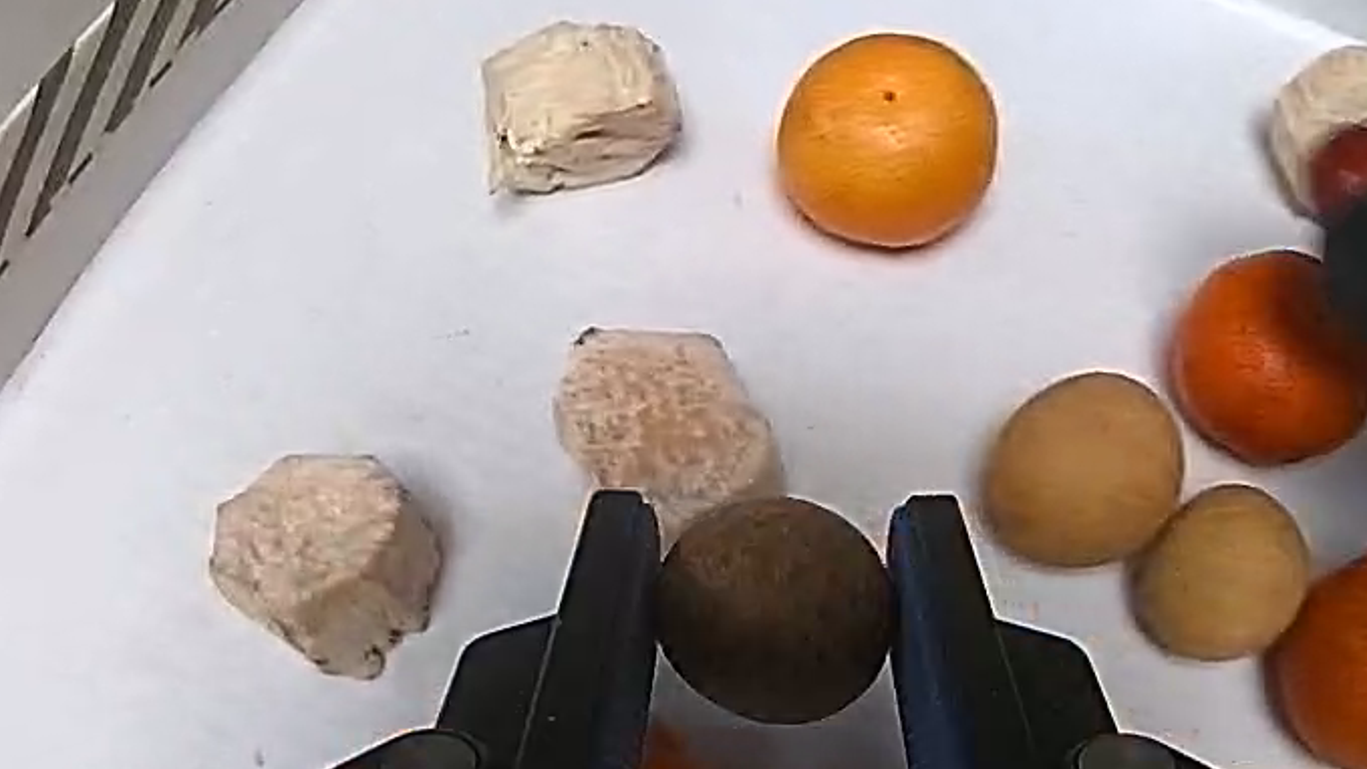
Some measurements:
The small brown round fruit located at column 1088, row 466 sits 6.2 inches from the camera.
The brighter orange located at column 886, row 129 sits 7.1 inches from the camera.
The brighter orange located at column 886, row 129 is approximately 1.3 inches in width.
